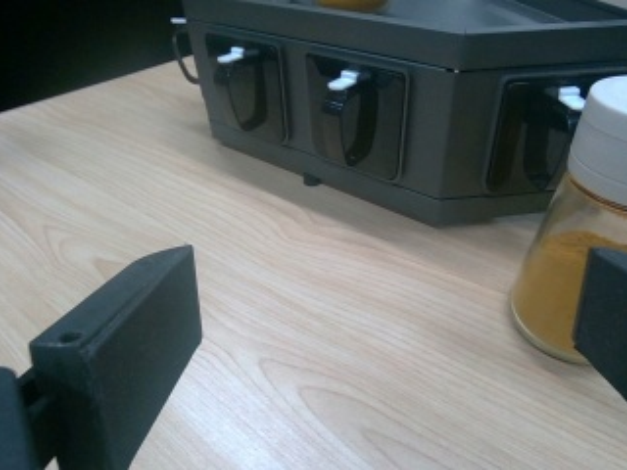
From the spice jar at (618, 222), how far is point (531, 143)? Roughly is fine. 12 cm
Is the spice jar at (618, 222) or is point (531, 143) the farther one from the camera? point (531, 143)
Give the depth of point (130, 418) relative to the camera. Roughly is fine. 7 cm
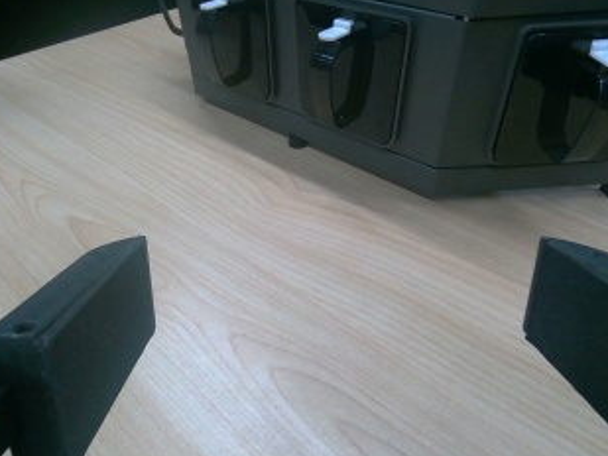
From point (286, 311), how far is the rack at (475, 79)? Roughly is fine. 17 cm
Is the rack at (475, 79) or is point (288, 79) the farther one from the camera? point (288, 79)
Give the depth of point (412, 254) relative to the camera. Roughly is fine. 27 cm
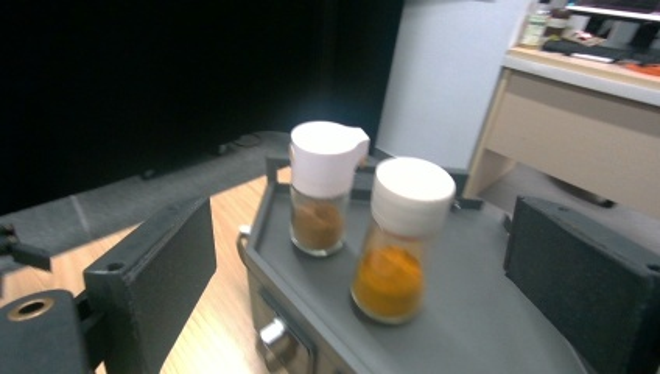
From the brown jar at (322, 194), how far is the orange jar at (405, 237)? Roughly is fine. 9 cm
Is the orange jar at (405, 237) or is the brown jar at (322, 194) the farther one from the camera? the brown jar
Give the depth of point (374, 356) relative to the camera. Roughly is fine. 26 cm
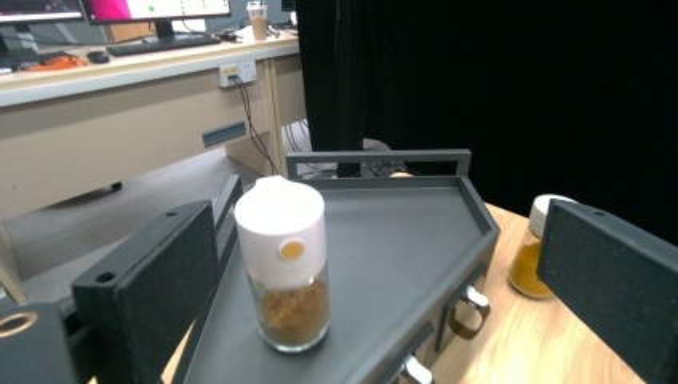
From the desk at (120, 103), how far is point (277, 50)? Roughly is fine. 69 cm
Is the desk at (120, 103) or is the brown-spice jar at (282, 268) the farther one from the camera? the desk
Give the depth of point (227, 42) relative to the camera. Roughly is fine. 159 cm
